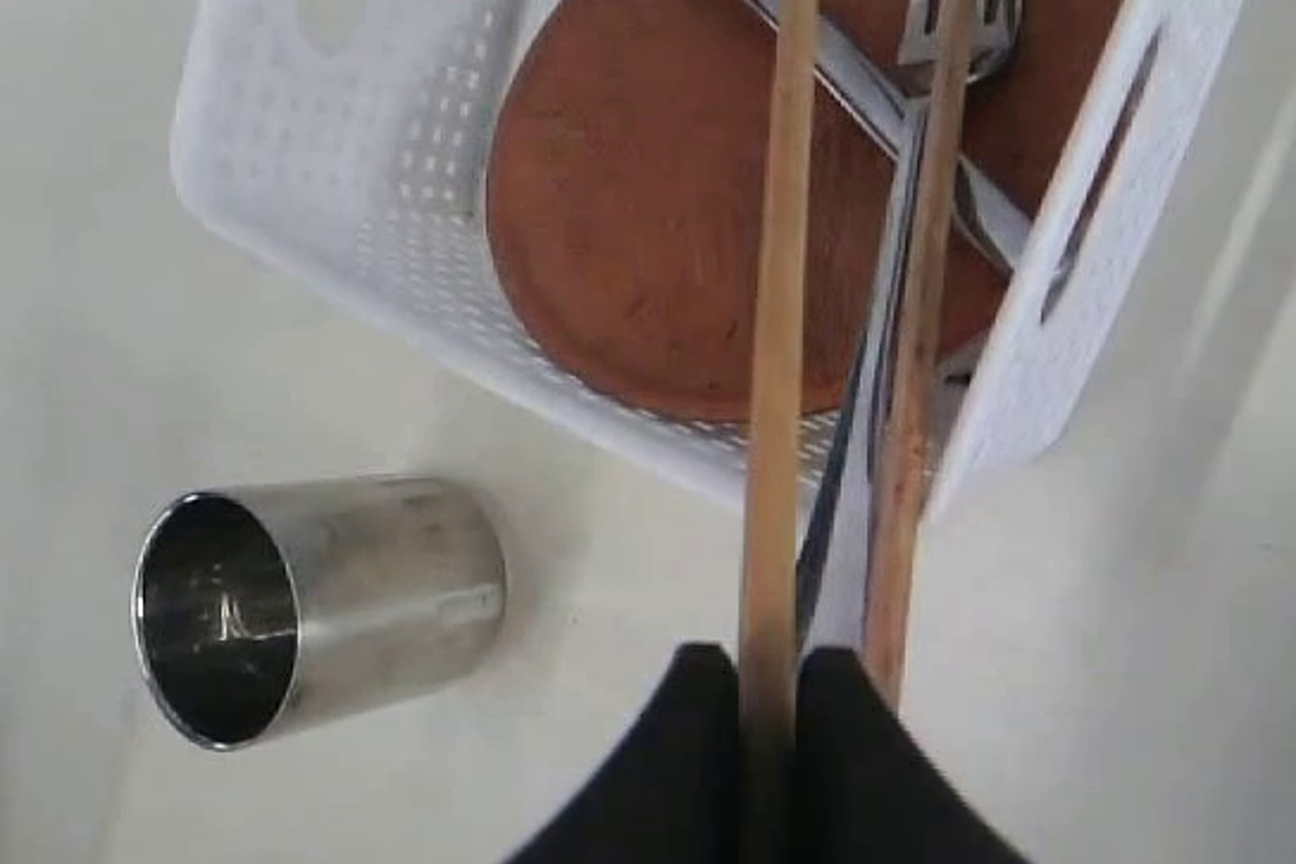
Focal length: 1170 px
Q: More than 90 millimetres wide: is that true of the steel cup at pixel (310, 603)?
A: Nope.
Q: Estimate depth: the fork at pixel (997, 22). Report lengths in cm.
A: The camera is 23.7 centimetres from the fork at pixel (997, 22).
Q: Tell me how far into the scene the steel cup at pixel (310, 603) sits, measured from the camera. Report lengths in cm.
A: Depth: 28.4 centimetres.
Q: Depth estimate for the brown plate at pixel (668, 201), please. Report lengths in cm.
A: It's 26.7 centimetres away.
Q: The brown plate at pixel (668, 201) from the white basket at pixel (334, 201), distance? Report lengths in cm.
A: 10.4 centimetres
